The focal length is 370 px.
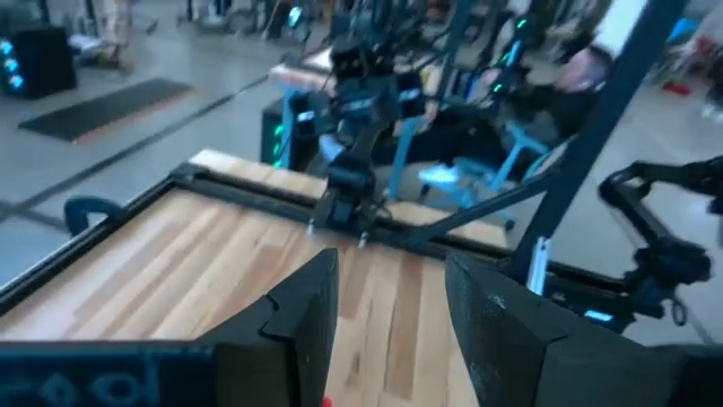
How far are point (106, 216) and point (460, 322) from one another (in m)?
0.721

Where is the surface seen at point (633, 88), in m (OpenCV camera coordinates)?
(0.359, -0.157, 0.482)

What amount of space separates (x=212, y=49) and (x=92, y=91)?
1712mm

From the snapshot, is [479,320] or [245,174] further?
[245,174]

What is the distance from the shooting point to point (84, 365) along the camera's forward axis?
0.036 meters

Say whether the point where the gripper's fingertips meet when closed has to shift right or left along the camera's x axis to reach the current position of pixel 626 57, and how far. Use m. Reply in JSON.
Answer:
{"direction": "right", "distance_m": 0.331}

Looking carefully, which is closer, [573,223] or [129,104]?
[573,223]

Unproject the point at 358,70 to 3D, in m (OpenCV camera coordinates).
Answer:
(-0.008, -0.188, 0.506)

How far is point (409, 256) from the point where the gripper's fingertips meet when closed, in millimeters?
620

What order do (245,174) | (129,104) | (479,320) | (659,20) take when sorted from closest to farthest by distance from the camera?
(479,320) → (659,20) → (245,174) → (129,104)

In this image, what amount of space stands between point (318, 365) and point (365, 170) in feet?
1.921

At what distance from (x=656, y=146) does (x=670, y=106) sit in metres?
1.830

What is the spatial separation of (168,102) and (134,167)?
1099 mm

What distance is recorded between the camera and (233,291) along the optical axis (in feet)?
1.875

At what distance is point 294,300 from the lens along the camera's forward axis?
7.3 cm

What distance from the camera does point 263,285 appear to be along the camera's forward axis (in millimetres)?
594

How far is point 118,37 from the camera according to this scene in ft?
11.851

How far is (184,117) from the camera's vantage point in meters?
2.952

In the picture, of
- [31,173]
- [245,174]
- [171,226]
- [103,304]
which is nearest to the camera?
[103,304]

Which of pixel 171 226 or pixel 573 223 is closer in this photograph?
pixel 171 226

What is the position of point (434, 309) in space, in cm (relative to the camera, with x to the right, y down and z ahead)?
(11.7, 17.2, 61.3)

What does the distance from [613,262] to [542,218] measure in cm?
210.5

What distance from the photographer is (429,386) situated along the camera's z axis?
49.6 cm

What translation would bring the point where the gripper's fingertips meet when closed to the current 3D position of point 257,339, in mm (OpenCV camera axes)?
(-27, 2, -51)

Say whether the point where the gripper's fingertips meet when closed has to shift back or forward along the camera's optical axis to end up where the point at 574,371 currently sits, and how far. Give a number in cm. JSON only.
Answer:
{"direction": "back", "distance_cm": 5.6}

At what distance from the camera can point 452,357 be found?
1.771 ft

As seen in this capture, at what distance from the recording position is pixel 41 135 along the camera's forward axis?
7.909 ft
